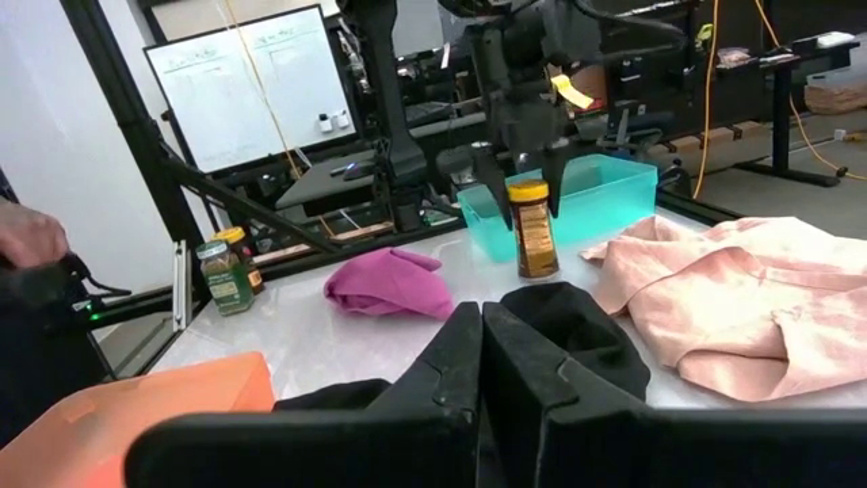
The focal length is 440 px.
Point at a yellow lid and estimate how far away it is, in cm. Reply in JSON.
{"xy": [529, 190], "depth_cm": 47.9}
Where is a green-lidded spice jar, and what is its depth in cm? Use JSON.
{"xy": [224, 270], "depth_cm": 63.9}
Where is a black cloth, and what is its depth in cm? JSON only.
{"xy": [558, 309], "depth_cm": 33.8}
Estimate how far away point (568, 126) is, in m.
0.462
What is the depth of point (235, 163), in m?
3.037
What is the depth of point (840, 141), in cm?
308.7
